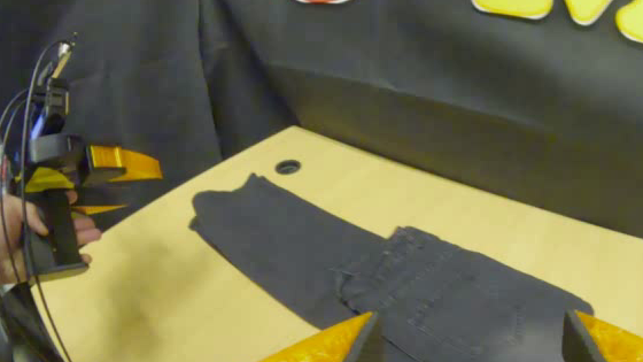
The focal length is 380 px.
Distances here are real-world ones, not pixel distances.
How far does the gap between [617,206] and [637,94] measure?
22.2 centimetres

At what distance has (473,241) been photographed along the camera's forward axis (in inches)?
21.01

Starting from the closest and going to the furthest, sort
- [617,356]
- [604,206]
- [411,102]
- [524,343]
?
[617,356] < [524,343] < [604,206] < [411,102]

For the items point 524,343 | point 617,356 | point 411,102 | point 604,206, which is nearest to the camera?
point 617,356

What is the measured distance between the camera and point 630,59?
12.80 inches

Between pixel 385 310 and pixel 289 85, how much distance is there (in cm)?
64.4

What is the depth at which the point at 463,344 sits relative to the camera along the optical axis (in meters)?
0.350

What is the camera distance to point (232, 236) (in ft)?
1.919

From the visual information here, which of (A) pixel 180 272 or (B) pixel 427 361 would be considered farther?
(A) pixel 180 272

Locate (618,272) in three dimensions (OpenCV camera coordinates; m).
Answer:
(0.428, 0.170, 0.405)

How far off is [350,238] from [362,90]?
342 millimetres

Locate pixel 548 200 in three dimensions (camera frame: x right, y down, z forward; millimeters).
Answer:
(380, 41, 538)

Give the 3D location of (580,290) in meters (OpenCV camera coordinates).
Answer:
(0.347, 0.185, 0.403)

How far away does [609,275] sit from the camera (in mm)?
406

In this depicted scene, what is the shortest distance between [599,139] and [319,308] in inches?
18.74

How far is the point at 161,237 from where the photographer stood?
24.74 inches

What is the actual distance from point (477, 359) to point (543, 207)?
362 mm

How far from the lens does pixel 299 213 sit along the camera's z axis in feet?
2.014

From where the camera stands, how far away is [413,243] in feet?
1.590

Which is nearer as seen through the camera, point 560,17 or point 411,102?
point 560,17

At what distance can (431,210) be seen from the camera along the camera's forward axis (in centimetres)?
61.3

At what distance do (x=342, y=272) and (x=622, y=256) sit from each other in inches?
17.30

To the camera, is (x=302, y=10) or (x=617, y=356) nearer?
(x=617, y=356)
